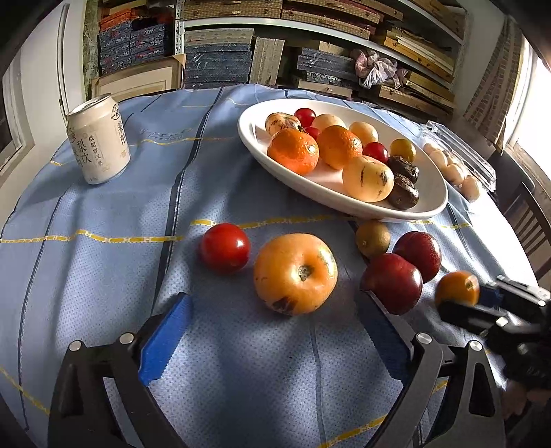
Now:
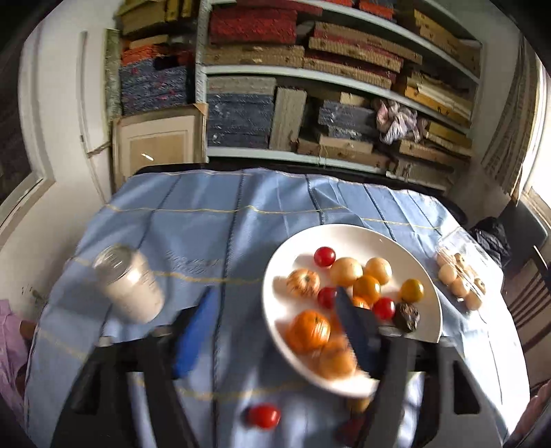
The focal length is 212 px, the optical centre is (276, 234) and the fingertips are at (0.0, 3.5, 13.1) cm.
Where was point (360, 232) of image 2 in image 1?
[339, 108]
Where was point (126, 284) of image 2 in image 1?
[96, 113]
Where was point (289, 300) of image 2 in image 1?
[269, 138]
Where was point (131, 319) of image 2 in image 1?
[92, 172]
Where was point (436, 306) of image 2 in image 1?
[434, 169]
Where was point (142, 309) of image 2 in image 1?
[105, 153]
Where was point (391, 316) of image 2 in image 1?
[386, 161]
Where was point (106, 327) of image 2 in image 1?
[65, 196]
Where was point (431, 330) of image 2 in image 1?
[436, 187]
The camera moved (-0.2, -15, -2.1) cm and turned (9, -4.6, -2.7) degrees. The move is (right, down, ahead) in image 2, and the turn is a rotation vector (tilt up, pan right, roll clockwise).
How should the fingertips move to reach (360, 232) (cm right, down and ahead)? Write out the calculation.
Same point in image 1: (339, 108)
Lens distortion: too large to triangulate
Depth ≈ 33.4 cm
Right of the camera ≈ 13.9 cm
Down from the camera ≈ -0.3 cm
From the fingertips = (right, down, depth) - fingertips = (13.9, -0.3, 33.4) - (0.0, 3.5, 13.1) = (13.9, -3.8, 20.3) cm
Would closing now pinch that exact spot? no
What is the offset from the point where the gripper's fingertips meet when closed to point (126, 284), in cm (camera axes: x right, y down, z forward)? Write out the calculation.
Same point in image 1: (96, 113)
Lens distortion: too large to triangulate
Depth ≈ 17.1 cm
Right of the camera ≈ -15.1 cm
Down from the camera ≈ 5.0 cm
From the fingertips = (right, down, depth) - fingertips = (-15.1, 5.0, 17.1) - (0.0, 3.5, 13.1) = (-15.1, 1.5, 4.0) cm
Would closing now pinch that exact spot? no
